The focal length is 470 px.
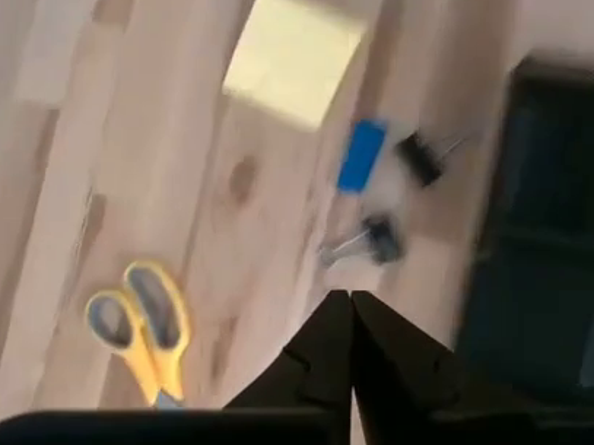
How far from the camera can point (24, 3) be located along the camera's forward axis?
0.373m

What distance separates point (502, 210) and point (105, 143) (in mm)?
284

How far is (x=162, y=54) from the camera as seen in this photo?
13.81 inches

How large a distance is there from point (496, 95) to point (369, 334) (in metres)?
0.277

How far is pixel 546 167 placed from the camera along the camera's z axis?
297 millimetres

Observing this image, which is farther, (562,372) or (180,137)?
(180,137)

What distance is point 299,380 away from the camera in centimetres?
6.4

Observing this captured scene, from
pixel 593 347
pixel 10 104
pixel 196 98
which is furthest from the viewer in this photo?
pixel 10 104

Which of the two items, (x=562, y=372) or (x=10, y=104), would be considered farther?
(x=10, y=104)

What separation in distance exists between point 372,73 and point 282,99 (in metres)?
0.064

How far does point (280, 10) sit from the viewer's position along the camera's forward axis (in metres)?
0.322

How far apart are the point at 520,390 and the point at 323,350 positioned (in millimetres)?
276

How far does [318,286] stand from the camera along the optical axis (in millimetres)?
323

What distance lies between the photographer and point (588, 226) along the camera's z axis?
267mm

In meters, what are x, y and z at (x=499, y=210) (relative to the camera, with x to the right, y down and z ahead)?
(0.131, -0.008, 0.300)

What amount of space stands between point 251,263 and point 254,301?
26 mm

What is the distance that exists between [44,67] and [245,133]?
0.559ft

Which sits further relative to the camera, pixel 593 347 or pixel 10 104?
pixel 10 104

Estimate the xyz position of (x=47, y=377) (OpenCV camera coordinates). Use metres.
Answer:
(-0.187, 0.116, 0.357)

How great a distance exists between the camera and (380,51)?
0.322 metres

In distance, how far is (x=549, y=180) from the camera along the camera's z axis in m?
0.296

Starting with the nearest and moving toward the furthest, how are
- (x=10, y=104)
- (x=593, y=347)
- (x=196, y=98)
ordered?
(x=593, y=347), (x=196, y=98), (x=10, y=104)

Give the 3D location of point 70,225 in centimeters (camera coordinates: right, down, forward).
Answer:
(-16.9, 0.2, 35.9)
